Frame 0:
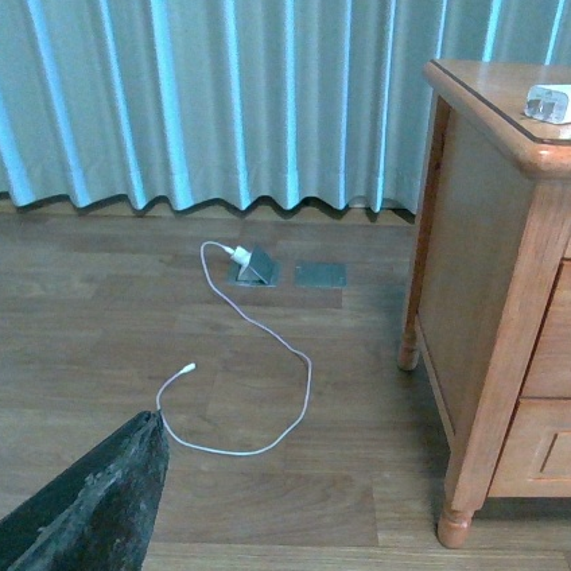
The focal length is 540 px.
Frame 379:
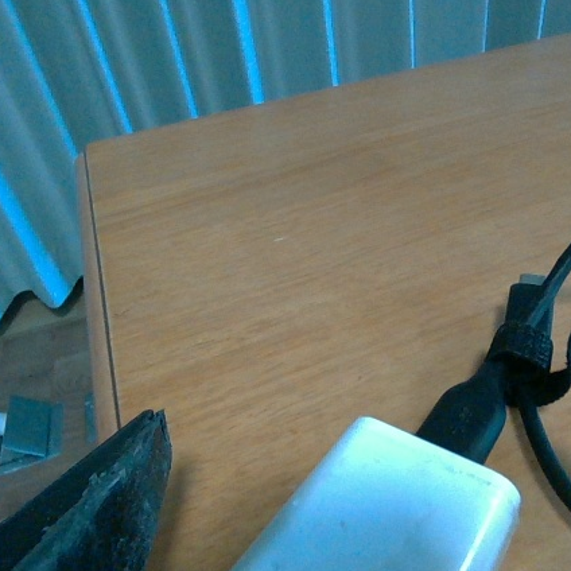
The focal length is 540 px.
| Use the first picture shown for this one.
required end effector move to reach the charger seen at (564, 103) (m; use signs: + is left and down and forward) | -0.170, -0.014, 0.350 |
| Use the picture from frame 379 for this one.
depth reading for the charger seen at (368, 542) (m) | 0.091 |
